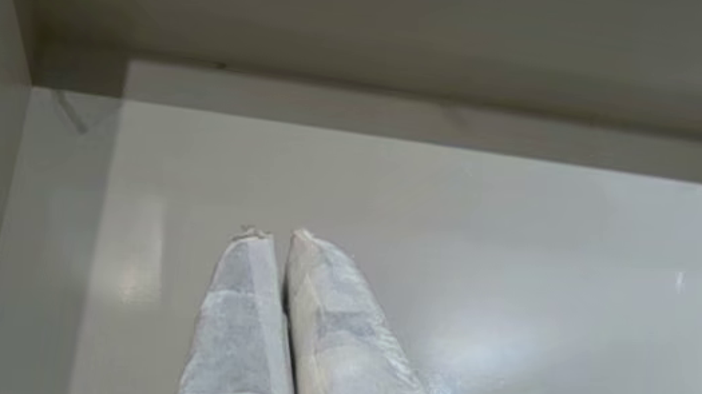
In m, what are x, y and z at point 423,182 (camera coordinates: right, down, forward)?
(0.045, -0.008, 0.609)

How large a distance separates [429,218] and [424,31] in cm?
12.3

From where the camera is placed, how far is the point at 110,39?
0.59 m

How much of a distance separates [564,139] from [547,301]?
0.12 metres

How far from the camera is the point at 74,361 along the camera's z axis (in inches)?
20.35

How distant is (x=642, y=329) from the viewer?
59.7 cm

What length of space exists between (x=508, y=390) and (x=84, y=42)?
14.22 inches

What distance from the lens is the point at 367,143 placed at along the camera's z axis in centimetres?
61.2

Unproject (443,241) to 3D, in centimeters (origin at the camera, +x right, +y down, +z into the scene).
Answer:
(5.8, 3.0, 59.5)

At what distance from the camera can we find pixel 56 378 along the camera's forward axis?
51.0 cm

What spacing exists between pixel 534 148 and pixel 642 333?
0.14 m

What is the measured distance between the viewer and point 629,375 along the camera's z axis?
0.58 m

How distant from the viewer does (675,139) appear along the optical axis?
65.5 centimetres

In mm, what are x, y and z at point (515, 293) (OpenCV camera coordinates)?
(104, 64, 590)

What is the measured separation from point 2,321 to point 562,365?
35.6cm

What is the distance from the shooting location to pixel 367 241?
0.58 meters

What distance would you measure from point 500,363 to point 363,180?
149mm

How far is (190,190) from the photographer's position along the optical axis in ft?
1.89
